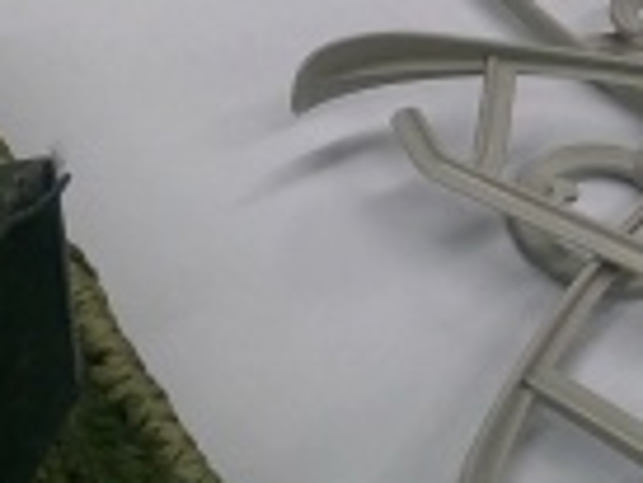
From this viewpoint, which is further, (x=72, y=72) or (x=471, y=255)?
(x=72, y=72)

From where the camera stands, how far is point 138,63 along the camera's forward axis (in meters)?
0.38

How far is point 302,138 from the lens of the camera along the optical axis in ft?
1.17

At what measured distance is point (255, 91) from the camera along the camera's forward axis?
373 mm

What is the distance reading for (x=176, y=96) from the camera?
37.0 cm

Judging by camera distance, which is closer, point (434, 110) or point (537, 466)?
point (537, 466)

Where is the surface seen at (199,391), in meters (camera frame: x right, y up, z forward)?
(-0.032, -0.040, 0.287)

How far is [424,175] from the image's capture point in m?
0.34

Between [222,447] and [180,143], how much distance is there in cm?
12.0

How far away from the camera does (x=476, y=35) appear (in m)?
0.40

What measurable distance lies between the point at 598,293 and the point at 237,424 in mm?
114

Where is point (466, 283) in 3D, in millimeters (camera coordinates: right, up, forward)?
(46, -13, 314)

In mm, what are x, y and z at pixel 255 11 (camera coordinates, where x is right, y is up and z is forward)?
(-26, 93, 408)

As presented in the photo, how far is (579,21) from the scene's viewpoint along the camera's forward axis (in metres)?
0.41

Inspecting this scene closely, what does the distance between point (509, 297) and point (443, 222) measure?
0.117 ft

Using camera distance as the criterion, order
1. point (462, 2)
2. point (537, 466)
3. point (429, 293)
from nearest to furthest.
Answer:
point (537, 466) → point (429, 293) → point (462, 2)

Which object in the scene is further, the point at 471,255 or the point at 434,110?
the point at 434,110

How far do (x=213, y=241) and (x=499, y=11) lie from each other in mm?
169

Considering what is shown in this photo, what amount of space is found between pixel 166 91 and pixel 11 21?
0.07 m

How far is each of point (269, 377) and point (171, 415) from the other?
0.14m

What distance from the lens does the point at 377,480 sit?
0.27 metres

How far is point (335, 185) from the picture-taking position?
0.34m

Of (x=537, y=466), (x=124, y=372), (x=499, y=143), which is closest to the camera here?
(x=124, y=372)
